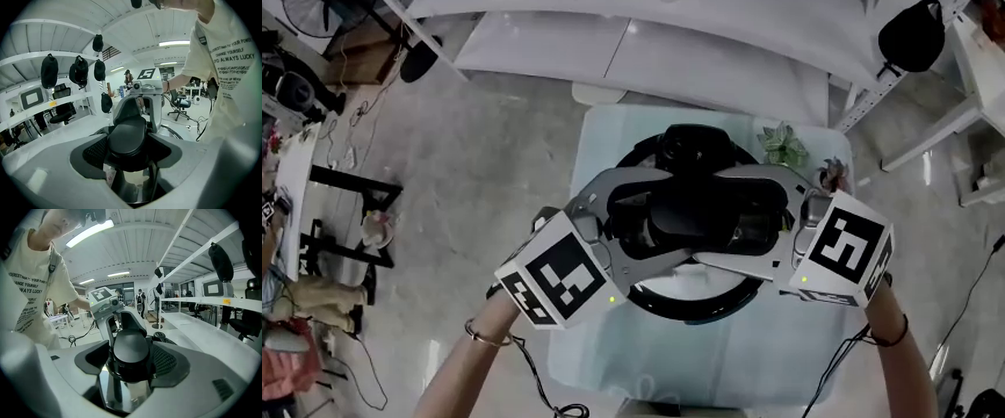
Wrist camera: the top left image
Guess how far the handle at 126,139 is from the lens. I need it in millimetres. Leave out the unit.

91

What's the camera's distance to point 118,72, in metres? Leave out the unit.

4.589

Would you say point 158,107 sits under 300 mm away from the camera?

Yep

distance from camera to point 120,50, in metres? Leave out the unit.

2.111

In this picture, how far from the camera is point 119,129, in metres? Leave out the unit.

0.108

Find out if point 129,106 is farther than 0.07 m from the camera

Yep

